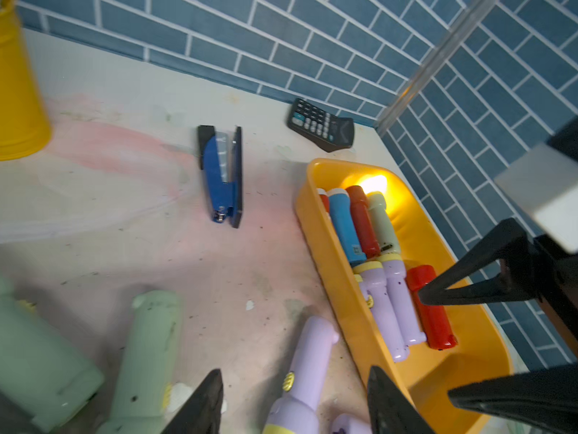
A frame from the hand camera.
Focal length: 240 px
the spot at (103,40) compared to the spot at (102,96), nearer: The spot at (102,96).
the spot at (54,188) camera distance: 24 cm.
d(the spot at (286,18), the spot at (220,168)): 32 cm.
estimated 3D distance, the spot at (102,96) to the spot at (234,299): 30 cm.
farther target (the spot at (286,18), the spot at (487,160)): The spot at (487,160).
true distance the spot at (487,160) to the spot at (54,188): 75 cm.
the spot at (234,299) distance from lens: 27 cm.
